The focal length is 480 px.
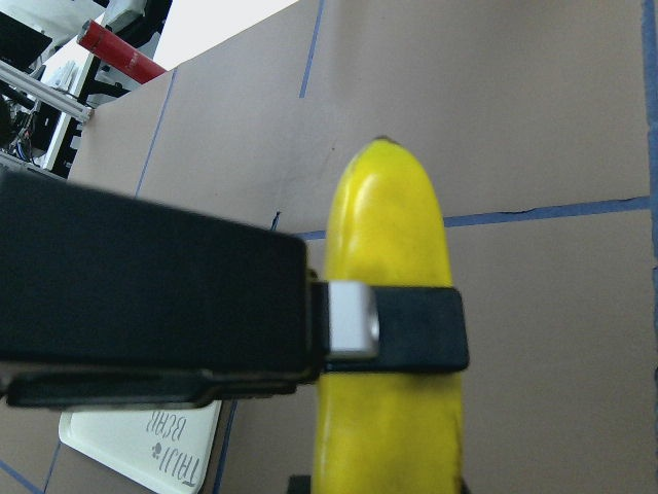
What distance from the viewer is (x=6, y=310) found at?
2.73 inches

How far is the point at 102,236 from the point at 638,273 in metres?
0.351

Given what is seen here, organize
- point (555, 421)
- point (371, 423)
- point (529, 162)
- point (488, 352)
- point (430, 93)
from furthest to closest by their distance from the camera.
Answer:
point (430, 93)
point (529, 162)
point (488, 352)
point (555, 421)
point (371, 423)

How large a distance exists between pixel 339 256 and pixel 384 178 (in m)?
0.025

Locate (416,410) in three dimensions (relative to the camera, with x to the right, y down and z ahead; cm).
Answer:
(2.0, 3.8, 10.9)

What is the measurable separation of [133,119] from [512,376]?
94.5 centimetres

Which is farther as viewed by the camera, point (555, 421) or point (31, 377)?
point (555, 421)

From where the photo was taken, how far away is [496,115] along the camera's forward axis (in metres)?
0.440

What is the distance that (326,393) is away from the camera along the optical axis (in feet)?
0.371

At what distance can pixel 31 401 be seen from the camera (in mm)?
106

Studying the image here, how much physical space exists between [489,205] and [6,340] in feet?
1.293

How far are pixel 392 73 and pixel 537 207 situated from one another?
0.253 meters

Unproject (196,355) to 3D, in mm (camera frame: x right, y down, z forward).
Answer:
(-23, 19, 84)

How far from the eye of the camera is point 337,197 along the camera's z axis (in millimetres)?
132

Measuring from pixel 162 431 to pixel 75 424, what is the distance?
9.50 inches

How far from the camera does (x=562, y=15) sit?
43.0 cm

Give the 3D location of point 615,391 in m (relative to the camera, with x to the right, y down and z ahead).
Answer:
(0.187, 0.096, 0.310)

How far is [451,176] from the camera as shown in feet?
1.475

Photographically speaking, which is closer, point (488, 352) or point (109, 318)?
point (109, 318)

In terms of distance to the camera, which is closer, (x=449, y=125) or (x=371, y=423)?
(x=371, y=423)

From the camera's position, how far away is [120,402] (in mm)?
110

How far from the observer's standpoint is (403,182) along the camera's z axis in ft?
0.420

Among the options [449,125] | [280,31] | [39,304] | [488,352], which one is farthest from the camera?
[280,31]
